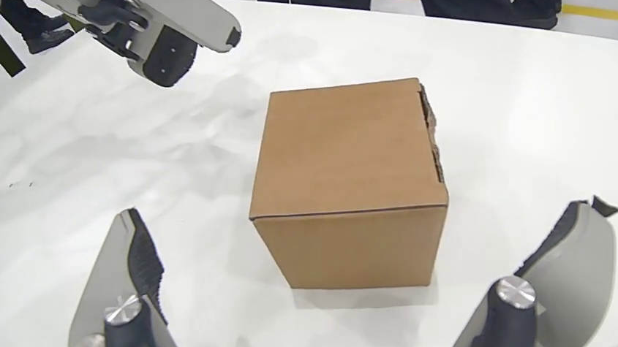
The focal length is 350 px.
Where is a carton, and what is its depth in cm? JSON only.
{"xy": [352, 181], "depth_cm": 15.0}
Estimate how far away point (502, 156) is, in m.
0.253
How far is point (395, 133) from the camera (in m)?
0.162
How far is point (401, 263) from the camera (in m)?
0.177
